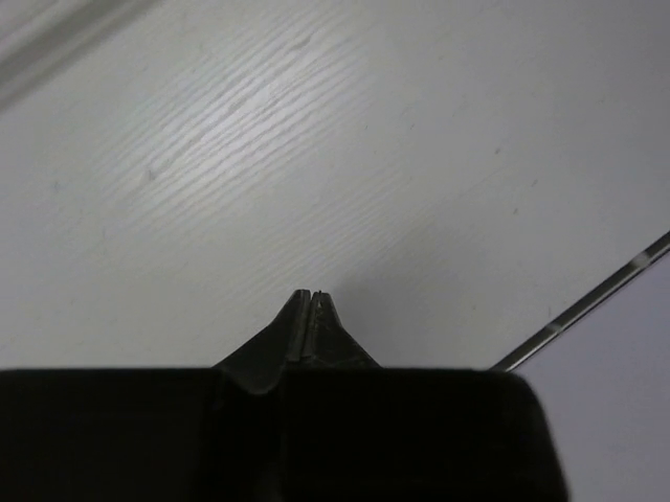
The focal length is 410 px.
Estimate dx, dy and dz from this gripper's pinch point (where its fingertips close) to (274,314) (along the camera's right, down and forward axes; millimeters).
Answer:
(-23, 16, 77)

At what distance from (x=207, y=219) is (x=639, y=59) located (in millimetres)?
256

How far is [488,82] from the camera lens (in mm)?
223

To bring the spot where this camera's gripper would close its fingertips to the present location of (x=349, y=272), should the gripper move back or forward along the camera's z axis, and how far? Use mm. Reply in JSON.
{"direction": "forward", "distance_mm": 78}

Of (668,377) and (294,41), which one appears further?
(668,377)

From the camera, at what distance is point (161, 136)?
0.692ft

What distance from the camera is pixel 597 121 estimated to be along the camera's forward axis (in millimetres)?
231

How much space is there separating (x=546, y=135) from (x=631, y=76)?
5.9cm

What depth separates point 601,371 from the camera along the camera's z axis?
0.25 metres

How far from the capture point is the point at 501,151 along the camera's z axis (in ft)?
0.75

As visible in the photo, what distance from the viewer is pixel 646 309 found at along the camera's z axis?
0.24 m

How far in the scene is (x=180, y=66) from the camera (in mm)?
208

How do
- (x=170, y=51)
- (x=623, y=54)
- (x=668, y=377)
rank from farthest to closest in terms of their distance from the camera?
1. (x=668, y=377)
2. (x=623, y=54)
3. (x=170, y=51)

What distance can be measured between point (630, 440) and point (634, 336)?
0.222 feet

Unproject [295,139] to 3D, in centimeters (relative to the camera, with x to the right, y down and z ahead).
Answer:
(-1.7, -6.1, 21.7)

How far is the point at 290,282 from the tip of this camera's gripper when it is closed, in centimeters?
7.7

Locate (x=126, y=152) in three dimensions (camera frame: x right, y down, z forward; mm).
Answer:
(-104, -53, 210)

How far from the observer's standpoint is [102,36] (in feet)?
0.67

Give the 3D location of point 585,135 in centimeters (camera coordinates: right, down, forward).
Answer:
(14.7, -6.8, 23.1)

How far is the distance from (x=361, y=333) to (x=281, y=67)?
149 mm

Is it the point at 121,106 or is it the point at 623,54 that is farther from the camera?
the point at 623,54

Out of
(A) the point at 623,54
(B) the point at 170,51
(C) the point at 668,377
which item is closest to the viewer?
(B) the point at 170,51

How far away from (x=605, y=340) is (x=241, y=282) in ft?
0.72

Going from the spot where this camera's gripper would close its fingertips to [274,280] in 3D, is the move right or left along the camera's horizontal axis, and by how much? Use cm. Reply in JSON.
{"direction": "left", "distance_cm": 2.3}

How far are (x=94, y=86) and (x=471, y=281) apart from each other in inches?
8.89

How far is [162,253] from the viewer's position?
0.22 meters

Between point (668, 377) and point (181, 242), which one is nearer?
point (181, 242)
